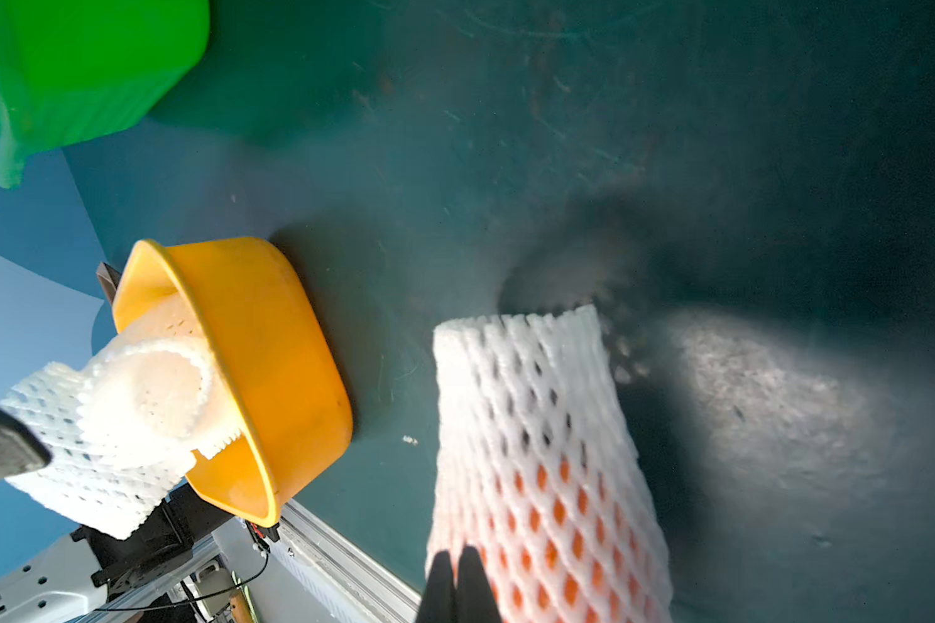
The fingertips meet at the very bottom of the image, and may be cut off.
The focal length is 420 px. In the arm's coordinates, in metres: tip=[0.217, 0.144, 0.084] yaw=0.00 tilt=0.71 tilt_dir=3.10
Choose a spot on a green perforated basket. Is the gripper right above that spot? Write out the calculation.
Green perforated basket: at (58, 62)
Going straight down, the gripper lands at: (516, 506)
Gap right in the picture ~ -0.214 m
Gap up in the picture ~ 0.109 m
Picture right, in the arm's axes = (cos(yaw), sin(yaw)) = (cos(0.00), sin(0.00)) = (1.000, 0.000)
Picture up, in the arm's axes = (-sin(yaw), cos(yaw)) = (0.000, 1.000)
Move = gap right * picture right + gap up * picture up = -0.214 * (1.000, 0.000) + 0.109 * (0.000, 1.000) = (-0.214, 0.109) m
Goal = tip + move = (0.217, 0.144) + (-0.214, 0.109) = (0.003, 0.253) m
Distance to move = sqrt((-0.214)**2 + 0.109**2) = 0.240 m
Lined up (within 0.02 m)? 0.240 >= 0.02, so no
